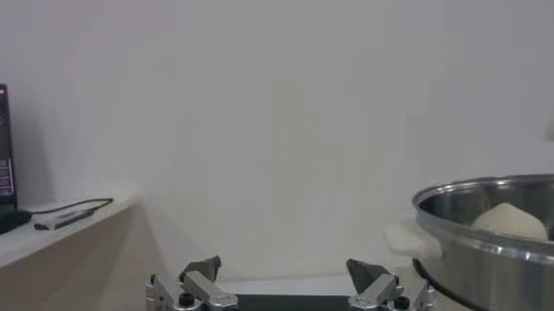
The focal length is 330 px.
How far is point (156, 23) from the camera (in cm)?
65.4
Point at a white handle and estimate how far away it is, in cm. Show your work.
Position in the image: (411, 241)
Endpoints: (384, 238), (436, 238)
Apparent size = 436 - 384 = 52 px
Actual size ~ 4.9 cm
Distance = focal length * actual size / apparent size = 330 * 4.9 / 52 = 31.1 cm
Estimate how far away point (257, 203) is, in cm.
68.9
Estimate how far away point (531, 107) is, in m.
0.598
